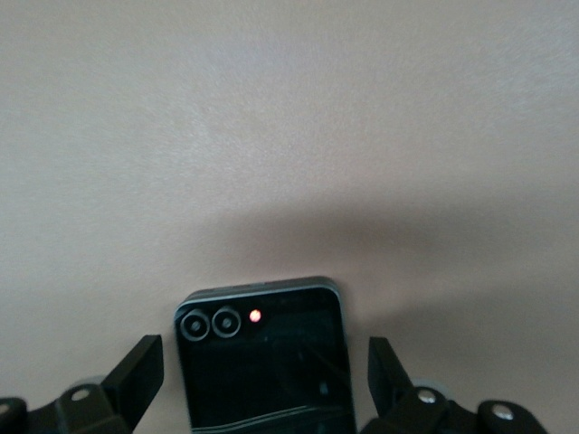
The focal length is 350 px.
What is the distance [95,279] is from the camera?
160 millimetres

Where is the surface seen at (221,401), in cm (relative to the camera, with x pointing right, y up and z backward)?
(-3.0, -7.9, -14.9)

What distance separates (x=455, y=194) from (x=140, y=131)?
0.14m

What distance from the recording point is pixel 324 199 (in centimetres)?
15.4

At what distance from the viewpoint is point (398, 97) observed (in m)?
0.15

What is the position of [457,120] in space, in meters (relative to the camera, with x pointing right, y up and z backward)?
(0.071, 0.042, -0.149)

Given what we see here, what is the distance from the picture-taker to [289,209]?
0.506 feet

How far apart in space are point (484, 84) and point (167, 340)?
7.08 inches

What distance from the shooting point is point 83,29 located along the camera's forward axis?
0.496ft

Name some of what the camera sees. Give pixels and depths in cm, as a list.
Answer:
- small squarish black phone (262, 357): 14.7 cm

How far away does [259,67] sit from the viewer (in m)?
0.15

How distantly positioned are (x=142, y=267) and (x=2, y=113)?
0.304ft

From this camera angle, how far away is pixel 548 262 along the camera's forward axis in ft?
0.50

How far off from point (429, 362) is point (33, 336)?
184 millimetres

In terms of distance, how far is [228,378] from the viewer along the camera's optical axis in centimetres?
14.8
